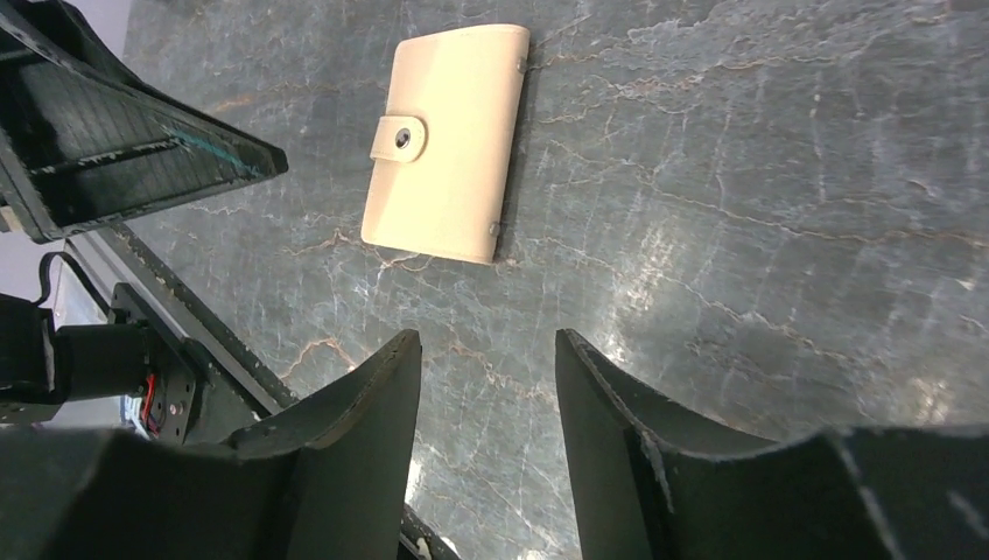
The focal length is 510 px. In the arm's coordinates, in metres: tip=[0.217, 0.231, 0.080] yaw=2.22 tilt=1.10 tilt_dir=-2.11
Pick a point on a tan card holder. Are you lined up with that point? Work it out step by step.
Tan card holder: pixel (441, 151)
Spot straight below the gripper: (590, 336)
Offset right in the picture ≈ -0.061 m
Offset up in the picture ≈ 0.084 m
Picture right, in the arm's axes = (cos(yaw), sin(yaw)) = (cos(2.22), sin(2.22)) = (-0.605, 0.797)
Picture up, in the arm's axes = (-sin(yaw), cos(yaw)) = (-0.797, -0.605)
Move = offset right × picture right + offset up × picture up = -0.061 × (-0.605, 0.797) + 0.084 × (-0.797, -0.605) = (-0.030, -0.099) m
New position = tip + move = (0.217, 0.231) + (-0.030, -0.099) = (0.187, 0.132) m
Length of the move = √((-0.030)² + (-0.099)²) = 0.103 m
Lined up (within 0.02 m)? 0.103 ≥ 0.02, so no
